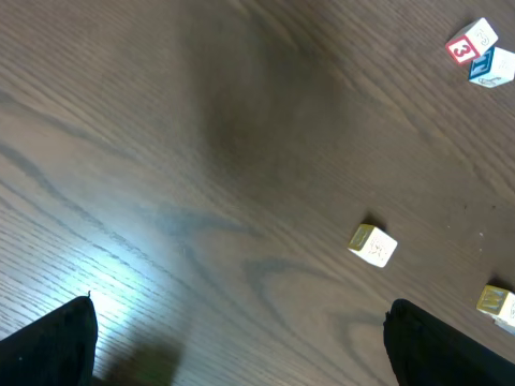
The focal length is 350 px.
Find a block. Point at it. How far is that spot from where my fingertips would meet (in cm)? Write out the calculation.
Where the fingertips would meet: at (238, 317), depth ≈ 9.5 cm
Block: at (371, 245), depth ≈ 34.0 cm
Ahead = object depth − fingertip depth = 34.0 − 9.5 = 24.5 cm
Right of the fingertips ≈ 12.8 cm
Down from the fingertips ≈ 1.6 cm
Distance = √(ahead² + right² + down²) = √(24.5² + 12.8² + 1.6²) = 27.7 cm
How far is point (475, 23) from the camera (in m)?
0.36
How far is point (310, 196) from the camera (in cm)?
35.9
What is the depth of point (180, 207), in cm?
33.4
